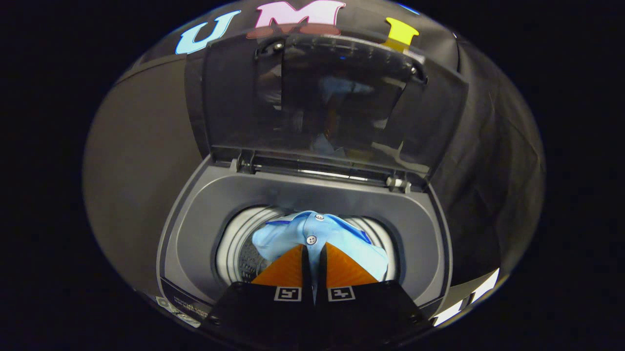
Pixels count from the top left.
For this image, determine the depth of the grey top-loading washing machine near [196, 229].
The grey top-loading washing machine near [196, 229] sits about 16.1 cm away.
From where this photo was taken, how far away is the light blue buttoned shirt near [320, 234]?
Approximately 14.2 cm.
Please compute the straight-line distance between the light blue buttoned shirt near [320, 234] and the grey top-loading washing machine near [196, 229].
Around 16.6 cm, point to point.
Estimate the camera's range to the spot at pixel [301, 189].
Roughly 22.2 cm from the viewpoint.
Please compare the spot at pixel [227, 157] and the spot at pixel [445, 204] and say which is nearer to the camera.
That's the spot at pixel [227, 157].
